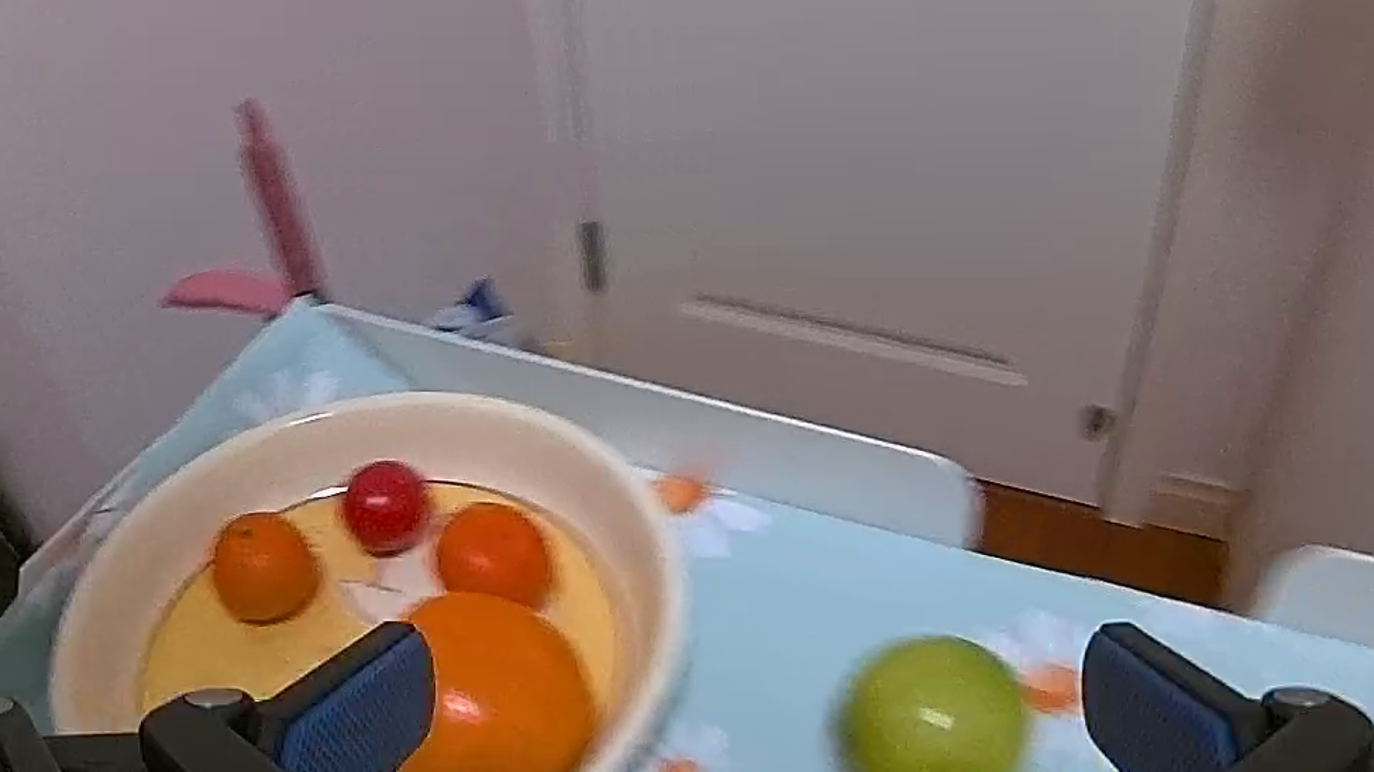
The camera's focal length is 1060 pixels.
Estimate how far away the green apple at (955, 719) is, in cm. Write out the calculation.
Real span ≈ 4.7 cm
Edge pixels: (842, 741), (1025, 706)
Span in pixels = √((1025 - 842)² + (741 - 706)²) = 186 px
Depth = focal length · real span / span in pixels = 1060 · 4.7 / 186 = 26.8 cm
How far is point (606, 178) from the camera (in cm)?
141.4
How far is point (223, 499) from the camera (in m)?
0.343
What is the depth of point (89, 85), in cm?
71.4
